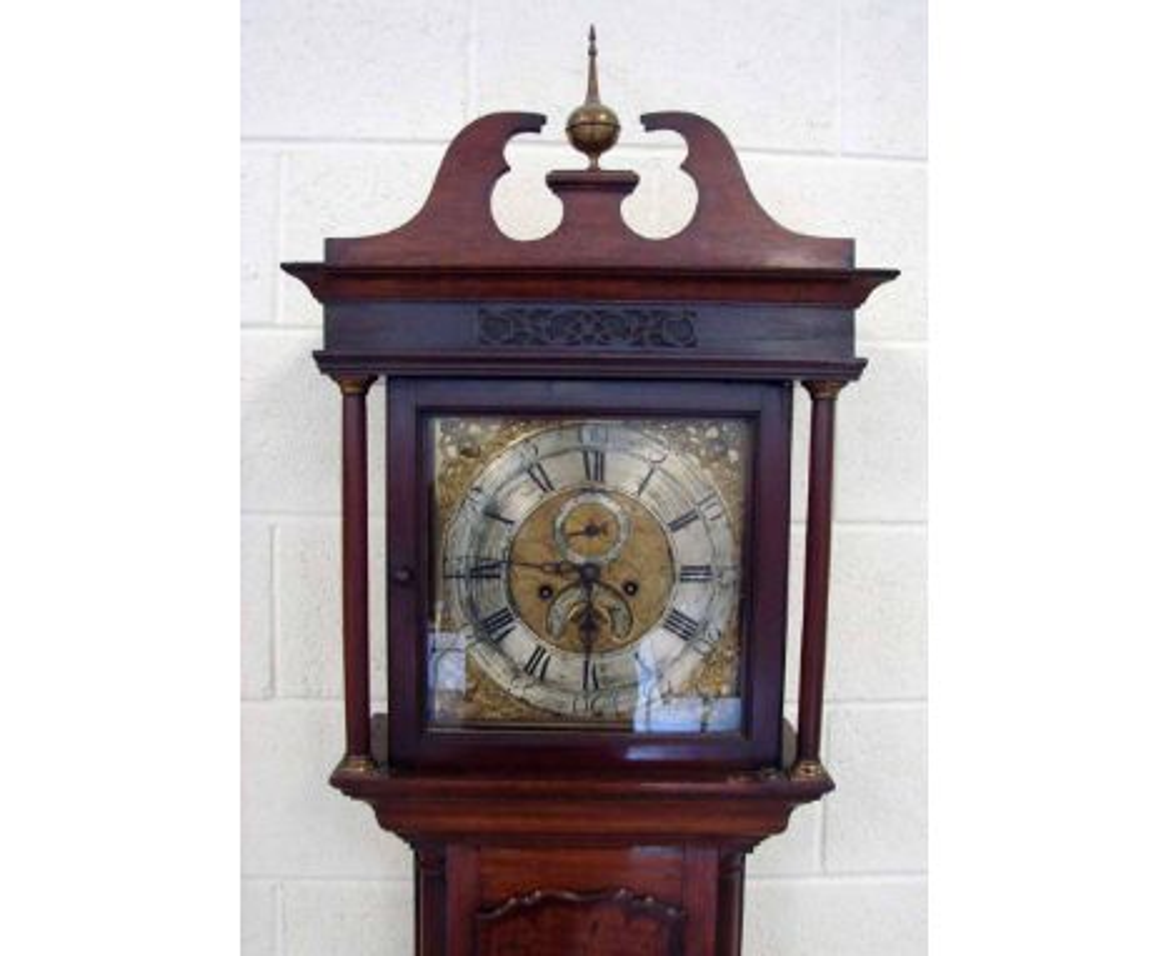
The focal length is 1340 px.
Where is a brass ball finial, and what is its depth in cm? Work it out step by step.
Pixel: (594, 116)
Edge pixels: (591, 26), (591, 168)
Apparent span = 168 - 26 = 142 px
Physical span ≈ 13.7 cm
Depth = focal length × physical span / apparent span = 1340 × 13.7 / 142 = 129.3 cm
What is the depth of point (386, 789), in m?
1.294
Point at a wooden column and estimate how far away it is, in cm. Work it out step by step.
Pixel: (816, 576)
Edge pixels: (806, 777), (826, 381)
Apparent span = √((826 - 806)² + (777 - 381)²) = 397 px
Physical span ≈ 39.0 cm
Depth = focal length × physical span / apparent span = 1340 × 39.0 / 397 = 131.6 cm
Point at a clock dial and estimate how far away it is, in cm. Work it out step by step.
Pixel: (589, 571)
Edge pixels: (434, 696), (746, 439)
Apparent span = √((746 - 434)² + (696 - 439)²) = 404 px
Physical span ≈ 39.8 cm
Depth = focal length × physical span / apparent span = 1340 × 39.8 / 404 = 132.0 cm
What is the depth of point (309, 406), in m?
1.507
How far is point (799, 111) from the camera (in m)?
1.509
